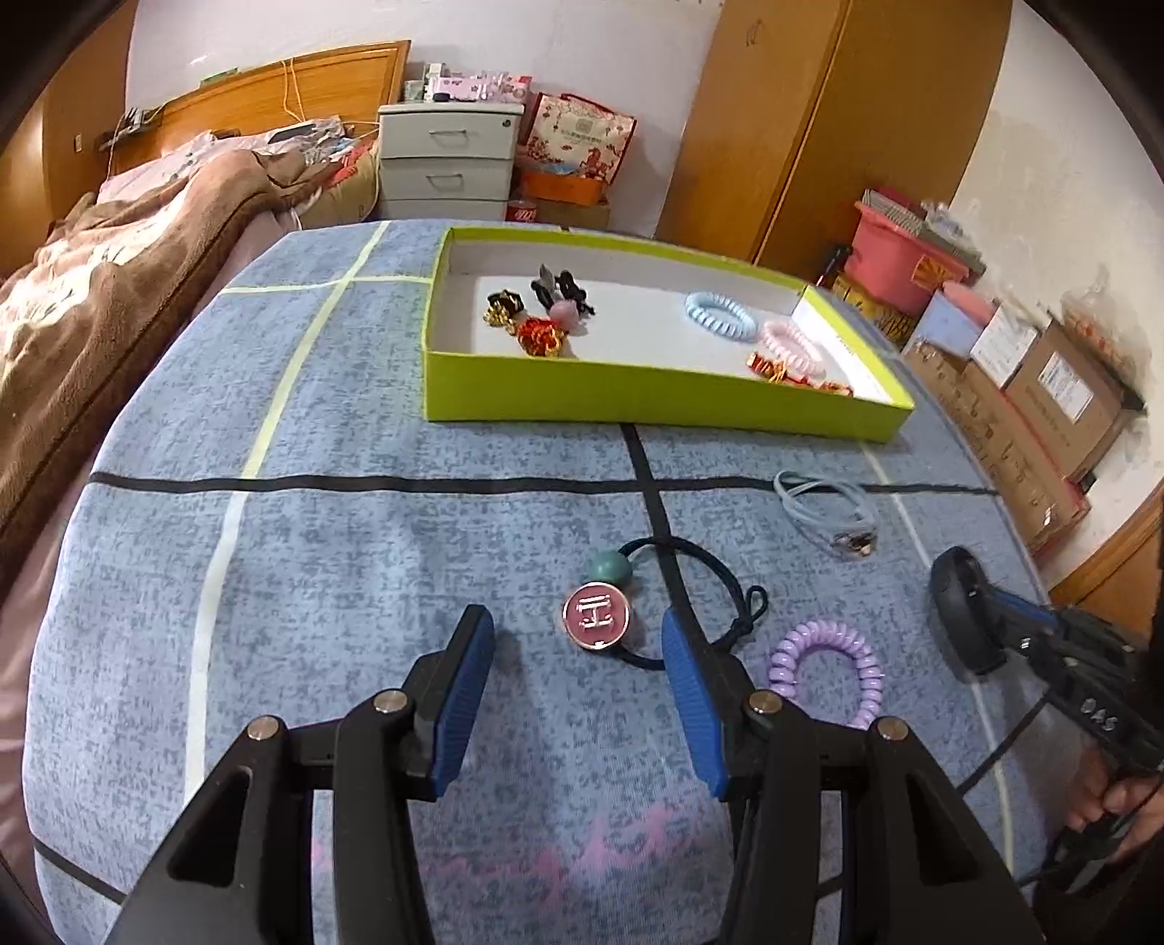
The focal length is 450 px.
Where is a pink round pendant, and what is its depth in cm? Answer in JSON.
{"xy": [596, 615], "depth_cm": 12.7}
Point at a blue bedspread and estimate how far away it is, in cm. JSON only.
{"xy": [212, 602], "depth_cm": 10.5}
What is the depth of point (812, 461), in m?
0.204
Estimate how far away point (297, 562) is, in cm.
12.3
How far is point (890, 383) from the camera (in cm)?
23.1
